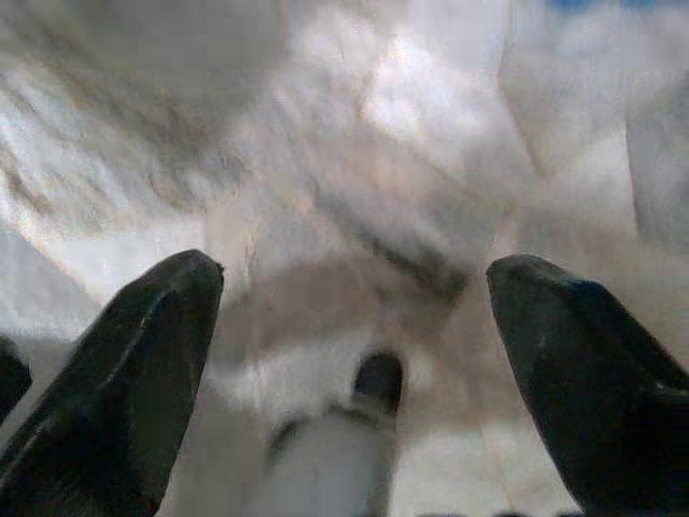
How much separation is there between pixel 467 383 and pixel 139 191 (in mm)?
595

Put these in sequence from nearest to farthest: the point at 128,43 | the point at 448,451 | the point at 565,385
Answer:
the point at 565,385 → the point at 448,451 → the point at 128,43

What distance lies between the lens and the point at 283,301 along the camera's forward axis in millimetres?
665

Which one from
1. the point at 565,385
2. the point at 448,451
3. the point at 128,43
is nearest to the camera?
the point at 565,385

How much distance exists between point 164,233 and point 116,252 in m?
0.085

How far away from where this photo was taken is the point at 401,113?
2.236 ft

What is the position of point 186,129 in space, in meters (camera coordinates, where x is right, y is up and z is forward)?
(-0.260, 0.203, 0.714)

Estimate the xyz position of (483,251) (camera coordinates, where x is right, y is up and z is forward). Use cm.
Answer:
(20.6, 0.3, 64.6)

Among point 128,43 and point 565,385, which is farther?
point 128,43

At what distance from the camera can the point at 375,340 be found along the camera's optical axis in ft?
2.128

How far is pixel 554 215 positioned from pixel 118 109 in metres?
0.728

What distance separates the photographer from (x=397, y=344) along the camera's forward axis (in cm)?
64.5

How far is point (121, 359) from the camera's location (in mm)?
60

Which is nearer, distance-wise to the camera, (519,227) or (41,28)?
(519,227)

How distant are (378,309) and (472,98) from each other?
0.358 m

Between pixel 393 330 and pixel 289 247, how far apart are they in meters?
0.202

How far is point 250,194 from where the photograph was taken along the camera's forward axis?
0.688 meters

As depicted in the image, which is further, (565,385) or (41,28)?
(41,28)

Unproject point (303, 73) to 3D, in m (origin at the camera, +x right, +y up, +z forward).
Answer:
(-0.068, 0.290, 0.704)

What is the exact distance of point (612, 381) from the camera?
6.3 cm

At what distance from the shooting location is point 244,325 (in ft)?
2.188

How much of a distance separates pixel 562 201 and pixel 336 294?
1.196 ft

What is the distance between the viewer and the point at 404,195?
2.186ft
